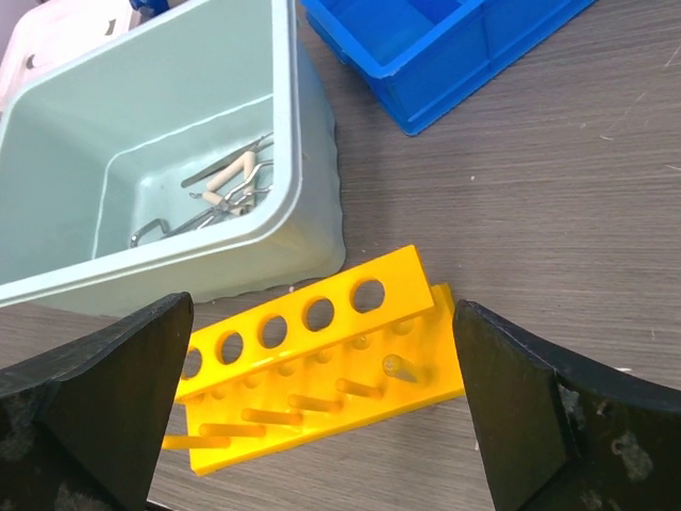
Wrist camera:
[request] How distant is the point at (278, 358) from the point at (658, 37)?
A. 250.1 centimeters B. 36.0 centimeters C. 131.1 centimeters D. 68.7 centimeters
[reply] B
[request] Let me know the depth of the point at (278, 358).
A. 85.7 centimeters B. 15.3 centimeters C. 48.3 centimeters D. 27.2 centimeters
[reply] D
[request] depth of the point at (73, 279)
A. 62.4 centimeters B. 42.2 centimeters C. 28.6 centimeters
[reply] C
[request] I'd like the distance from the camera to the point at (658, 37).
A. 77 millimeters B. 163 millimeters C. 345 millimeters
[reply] C
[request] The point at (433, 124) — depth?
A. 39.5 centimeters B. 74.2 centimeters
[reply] A
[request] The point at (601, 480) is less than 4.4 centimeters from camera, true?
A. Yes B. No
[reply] B
